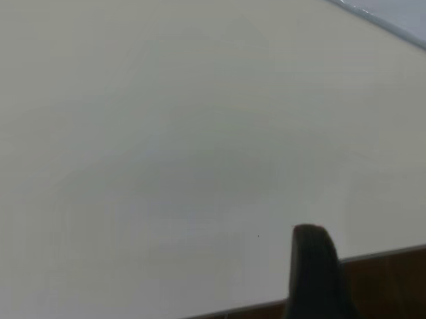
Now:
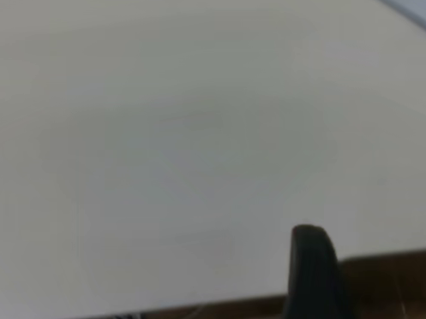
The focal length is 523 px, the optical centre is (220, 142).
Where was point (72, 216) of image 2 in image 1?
[56, 238]
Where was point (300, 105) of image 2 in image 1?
[281, 114]
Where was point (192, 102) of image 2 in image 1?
[174, 118]
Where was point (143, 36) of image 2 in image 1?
[123, 58]
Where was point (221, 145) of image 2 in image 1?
[205, 158]
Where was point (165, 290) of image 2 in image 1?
[154, 307]
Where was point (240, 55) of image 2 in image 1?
[219, 70]
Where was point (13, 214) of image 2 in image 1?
out of view
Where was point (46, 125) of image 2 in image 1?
[28, 149]
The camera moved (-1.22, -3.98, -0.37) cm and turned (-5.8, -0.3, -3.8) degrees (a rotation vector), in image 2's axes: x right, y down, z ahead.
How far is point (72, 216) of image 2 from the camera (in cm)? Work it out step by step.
Match in image 1: (56, 238)
Lens distortion: small
Corrected for the turn = (56, 238) rotated by (5.8, 0.3, 3.8) degrees = (57, 173)
Parallax in y = 173 - 216 = -43 px
Pixels from centre = 173 - 142 = 31 px
Depth = (focal length * move down - pixels from centre * move ahead) / parallax = (523 * (-3.98) - 31 * (-0.37)) / (-43) = (-2081.54 - (-11.47)) / (-43) = -2070.07 / (-43) = 48.1 cm
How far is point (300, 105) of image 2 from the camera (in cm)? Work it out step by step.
Match in image 1: (281, 114)
Lens distortion: small
Corrected for the turn = (281, 114) rotated by (5.8, 0.3, 3.8) degrees = (288, 65)
Parallax in y = 65 - 105 = -40 px
Pixels from centre = 65 - 142 = -77 px
Depth = (focal length * move down - pixels from centre * move ahead) / parallax = (523 * (-3.98) - (-77) * (-0.37)) / (-40) = (-2081.54 - 28.49) / (-40) = -2110.03 / (-40) = 52.8 cm
